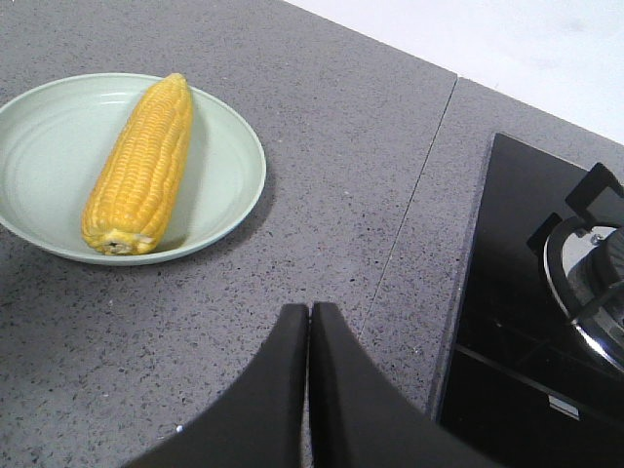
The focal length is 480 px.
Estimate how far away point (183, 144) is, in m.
0.352
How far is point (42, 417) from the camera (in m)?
0.250
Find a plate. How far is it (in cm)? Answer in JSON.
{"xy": [61, 127], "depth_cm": 37.6}
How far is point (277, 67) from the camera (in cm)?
52.7
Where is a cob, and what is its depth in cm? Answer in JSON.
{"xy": [127, 214], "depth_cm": 28.9}
